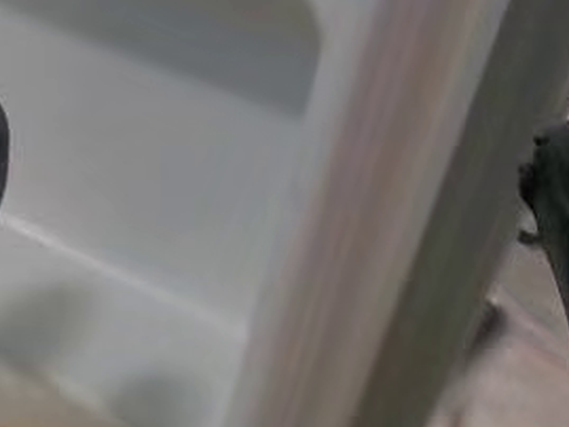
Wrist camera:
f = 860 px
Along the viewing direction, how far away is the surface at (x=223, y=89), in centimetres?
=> 29.9 centimetres
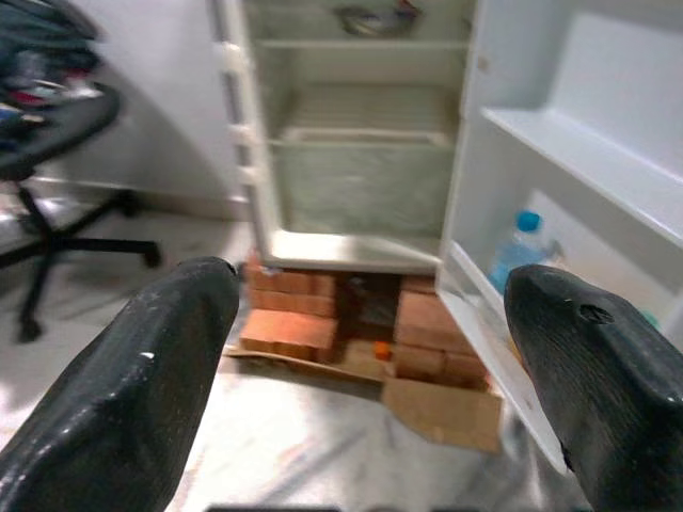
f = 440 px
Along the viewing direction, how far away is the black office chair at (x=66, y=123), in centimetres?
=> 92.5 centimetres
